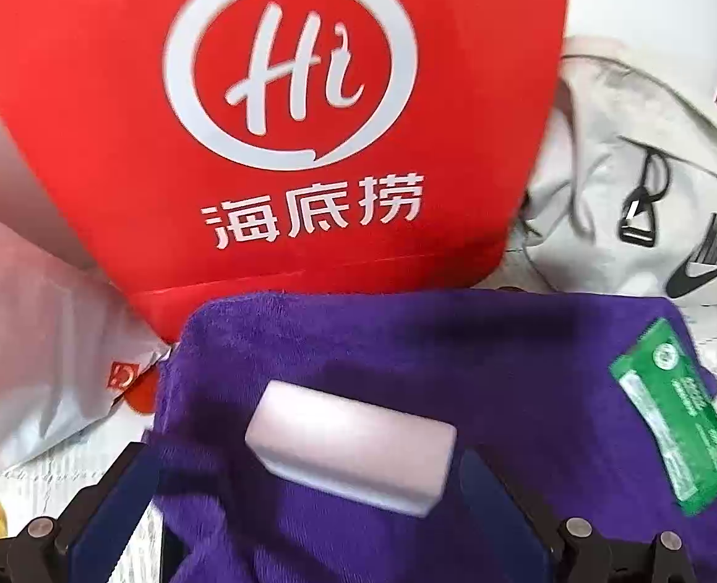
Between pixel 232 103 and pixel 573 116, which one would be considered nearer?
pixel 232 103

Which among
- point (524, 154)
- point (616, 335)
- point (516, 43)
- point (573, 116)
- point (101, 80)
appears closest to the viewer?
point (101, 80)

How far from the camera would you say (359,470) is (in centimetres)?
13.0

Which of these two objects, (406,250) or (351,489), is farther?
(406,250)

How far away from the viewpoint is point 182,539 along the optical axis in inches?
4.85

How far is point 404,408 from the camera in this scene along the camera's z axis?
197 millimetres

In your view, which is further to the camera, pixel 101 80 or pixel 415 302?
pixel 415 302

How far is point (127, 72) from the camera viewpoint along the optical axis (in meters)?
0.093

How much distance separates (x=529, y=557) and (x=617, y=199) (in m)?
0.218

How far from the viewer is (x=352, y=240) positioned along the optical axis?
18.2 centimetres

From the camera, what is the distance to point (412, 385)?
0.672 feet

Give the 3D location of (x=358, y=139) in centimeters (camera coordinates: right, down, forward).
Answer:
(0.1, -5.9, 13.9)

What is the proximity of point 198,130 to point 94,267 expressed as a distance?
13.7cm

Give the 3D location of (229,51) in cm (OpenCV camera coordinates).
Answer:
(-3.8, -7.9, 10.0)

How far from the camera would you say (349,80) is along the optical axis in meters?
0.118

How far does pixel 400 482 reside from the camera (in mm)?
127

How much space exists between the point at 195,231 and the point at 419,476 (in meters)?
0.139

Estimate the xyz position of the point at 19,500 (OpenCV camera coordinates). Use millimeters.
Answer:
(-220, 131, 144)

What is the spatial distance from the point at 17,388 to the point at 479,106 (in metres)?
0.250

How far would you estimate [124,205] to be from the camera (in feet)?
0.446

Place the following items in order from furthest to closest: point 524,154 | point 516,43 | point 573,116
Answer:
point 573,116
point 524,154
point 516,43

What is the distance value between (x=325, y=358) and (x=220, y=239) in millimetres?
86

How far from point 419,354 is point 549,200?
13.4 centimetres
